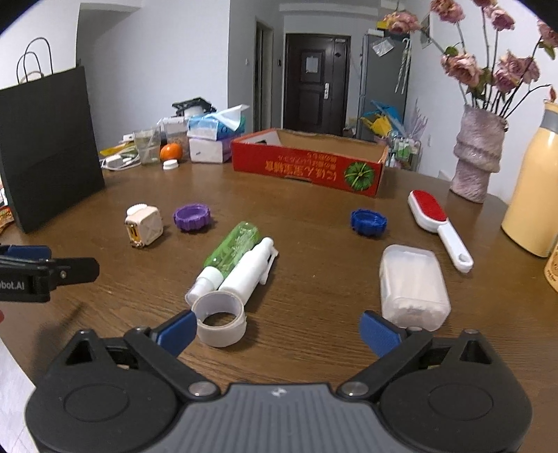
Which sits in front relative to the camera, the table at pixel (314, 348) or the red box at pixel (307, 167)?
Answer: The table
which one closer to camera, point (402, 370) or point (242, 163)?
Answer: Point (402, 370)
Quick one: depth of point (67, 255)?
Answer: 11.8 inches
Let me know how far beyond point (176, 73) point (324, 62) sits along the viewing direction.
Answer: 52.3 inches
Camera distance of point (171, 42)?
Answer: 85.1 inches
